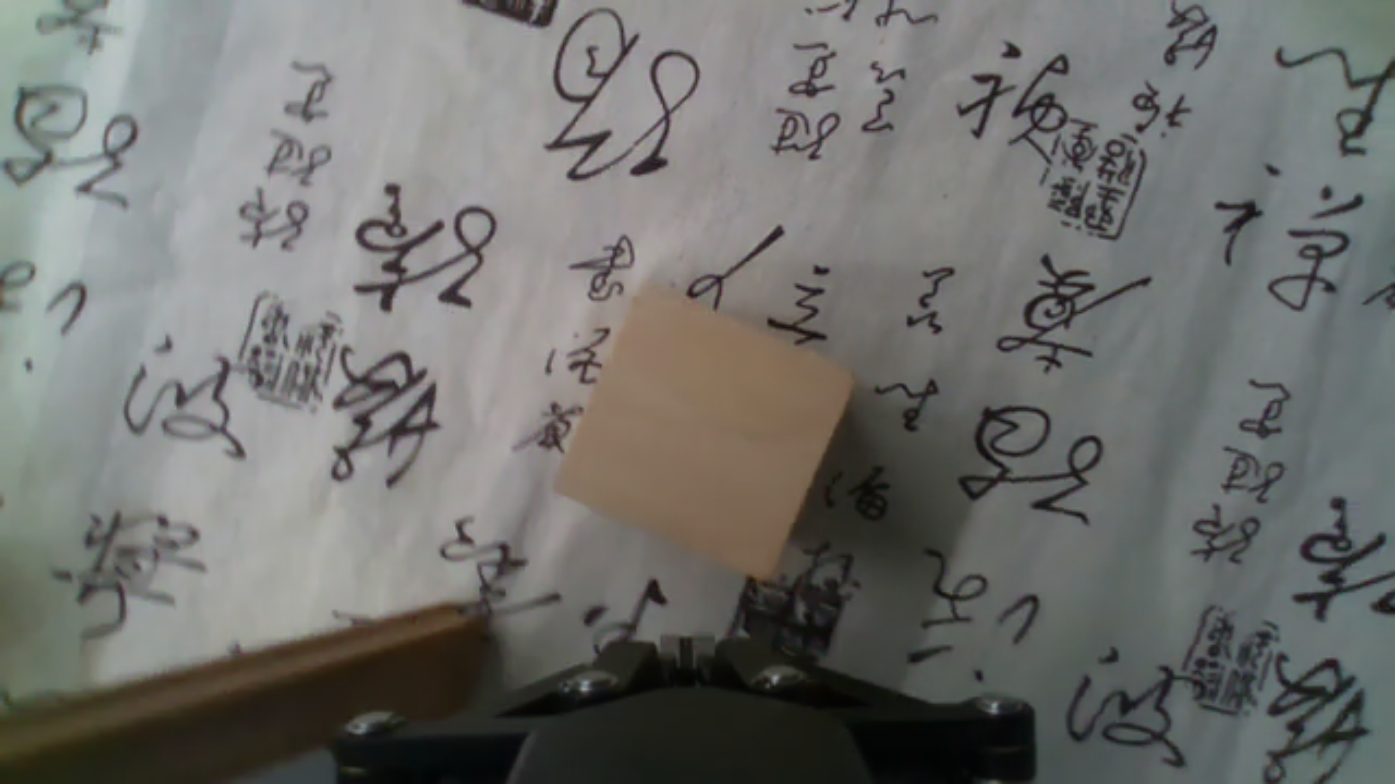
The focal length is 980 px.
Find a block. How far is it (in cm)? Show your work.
Pixel: (709, 436)
Endpoints: (595, 384), (814, 477)
Span in the image = sqrt((814 - 595)^2 + (477 - 384)^2) = 238 px
Actual span: about 6.1 cm
Distance = focal length * actual span / span in the image = 980 * 6.1 / 238 = 25.1 cm
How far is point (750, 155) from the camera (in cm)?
30.6
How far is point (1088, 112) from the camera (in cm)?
30.7
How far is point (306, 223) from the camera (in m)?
0.305
